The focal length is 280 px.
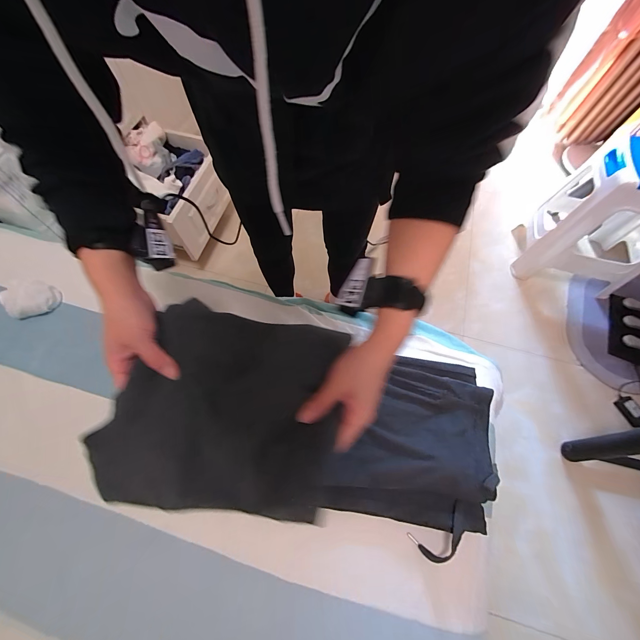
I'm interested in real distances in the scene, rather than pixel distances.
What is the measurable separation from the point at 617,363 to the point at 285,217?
4.841 ft

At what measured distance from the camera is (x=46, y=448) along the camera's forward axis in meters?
0.457

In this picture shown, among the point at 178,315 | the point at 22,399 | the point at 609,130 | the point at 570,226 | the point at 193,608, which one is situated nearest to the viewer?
the point at 178,315

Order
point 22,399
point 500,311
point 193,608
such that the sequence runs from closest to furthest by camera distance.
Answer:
point 193,608 → point 22,399 → point 500,311

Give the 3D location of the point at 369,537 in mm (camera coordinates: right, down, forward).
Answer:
(76, 333, 430)

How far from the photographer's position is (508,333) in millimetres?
1140

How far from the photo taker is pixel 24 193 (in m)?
0.640

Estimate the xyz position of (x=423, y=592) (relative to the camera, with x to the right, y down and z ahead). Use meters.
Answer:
(0.150, 0.394, 0.406)

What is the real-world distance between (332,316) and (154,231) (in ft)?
1.211

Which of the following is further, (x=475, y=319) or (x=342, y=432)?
(x=475, y=319)

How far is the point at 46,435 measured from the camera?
1.542ft

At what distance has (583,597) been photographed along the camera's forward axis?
0.765 meters

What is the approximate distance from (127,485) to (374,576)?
0.366 meters

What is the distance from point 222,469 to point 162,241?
274mm

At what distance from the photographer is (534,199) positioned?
1.679m

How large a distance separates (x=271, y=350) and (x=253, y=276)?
96.9 centimetres

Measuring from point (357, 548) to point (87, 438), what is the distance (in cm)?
39.5

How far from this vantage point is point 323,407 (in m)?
0.300

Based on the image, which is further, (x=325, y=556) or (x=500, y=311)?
(x=500, y=311)

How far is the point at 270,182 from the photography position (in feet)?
0.657

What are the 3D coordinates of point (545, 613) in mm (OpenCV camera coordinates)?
(608, 792, 758)

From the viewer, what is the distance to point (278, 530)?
1.427ft

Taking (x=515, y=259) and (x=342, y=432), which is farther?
(x=515, y=259)
